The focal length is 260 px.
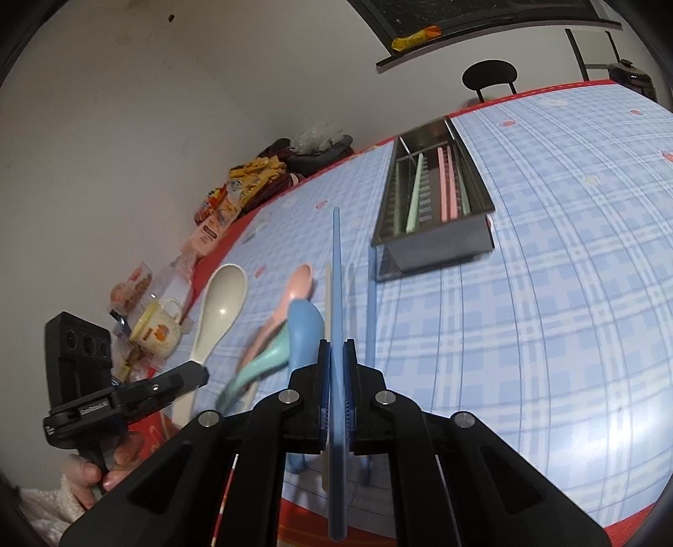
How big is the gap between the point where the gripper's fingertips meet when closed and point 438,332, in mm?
73

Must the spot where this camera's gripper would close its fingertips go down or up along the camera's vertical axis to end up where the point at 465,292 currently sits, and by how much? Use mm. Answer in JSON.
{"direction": "up", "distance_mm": 28}

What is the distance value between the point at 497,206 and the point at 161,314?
1.779 feet

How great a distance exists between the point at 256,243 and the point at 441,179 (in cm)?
39.0

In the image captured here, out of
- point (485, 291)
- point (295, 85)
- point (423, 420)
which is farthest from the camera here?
point (295, 85)

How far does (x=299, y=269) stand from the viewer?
0.282 metres

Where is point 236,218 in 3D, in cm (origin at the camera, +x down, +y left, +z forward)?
(-23.4, 37.4, 91.4)

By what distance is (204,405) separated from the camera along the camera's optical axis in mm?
249

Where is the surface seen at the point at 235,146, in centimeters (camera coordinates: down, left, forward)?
(-68.5, 51.0, 113.2)

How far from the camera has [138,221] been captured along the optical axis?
0.719 meters

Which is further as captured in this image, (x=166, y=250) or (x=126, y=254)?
(x=166, y=250)

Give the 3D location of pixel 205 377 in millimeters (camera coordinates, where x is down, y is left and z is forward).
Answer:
(75, 100, 171)

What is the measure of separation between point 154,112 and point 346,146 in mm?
922

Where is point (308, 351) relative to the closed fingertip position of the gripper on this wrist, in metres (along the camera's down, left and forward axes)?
(0.018, 0.022, 0.062)

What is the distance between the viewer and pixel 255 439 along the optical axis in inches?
2.38

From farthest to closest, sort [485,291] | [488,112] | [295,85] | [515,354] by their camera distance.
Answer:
[295,85] > [488,112] > [485,291] > [515,354]

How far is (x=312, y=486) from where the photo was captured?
0.127m

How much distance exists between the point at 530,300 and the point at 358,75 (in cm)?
127.7

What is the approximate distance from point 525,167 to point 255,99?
4.680ft

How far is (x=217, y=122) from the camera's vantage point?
1051 millimetres

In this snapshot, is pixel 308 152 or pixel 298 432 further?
pixel 308 152

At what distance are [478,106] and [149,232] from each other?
1056 millimetres

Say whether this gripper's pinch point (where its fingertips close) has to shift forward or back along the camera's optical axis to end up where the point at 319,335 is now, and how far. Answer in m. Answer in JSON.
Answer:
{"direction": "forward", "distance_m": 0.072}

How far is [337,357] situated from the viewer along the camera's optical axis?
11.7 centimetres

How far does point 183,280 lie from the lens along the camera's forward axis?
54.6 centimetres

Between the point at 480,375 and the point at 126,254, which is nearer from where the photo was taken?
the point at 480,375

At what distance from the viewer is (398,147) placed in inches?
13.38
